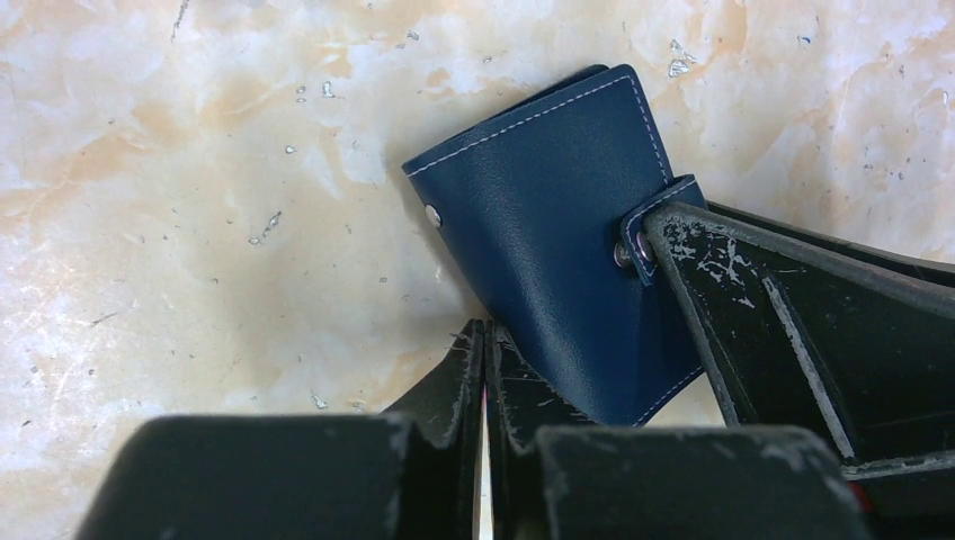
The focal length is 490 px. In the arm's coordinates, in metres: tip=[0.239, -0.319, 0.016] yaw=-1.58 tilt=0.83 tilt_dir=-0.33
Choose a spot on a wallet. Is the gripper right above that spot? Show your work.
Wallet: pixel (542, 185)
Going straight down, the gripper lands at: (479, 329)
Offset right in the image ≈ 0.013 m
Offset up in the image ≈ 0.044 m
Image right, in the arm's axes = (cos(yaw), sin(yaw)) = (cos(-1.58), sin(-1.58)) = (-0.009, -1.000)
Image up, in the arm's axes = (-sin(yaw), cos(yaw)) = (1.000, -0.009)
Move = offset right · image right + offset up · image up = 0.013 · (-0.009, -1.000) + 0.044 · (1.000, -0.009) = (0.044, -0.013) m
Goal = tip + move = (0.239, -0.319) + (0.044, -0.013) = (0.283, -0.332) m
Length of the move = √(0.044² + (-0.013)²) = 0.046 m
Lined up (within 0.02 m)? 0.046 ≥ 0.02, so no
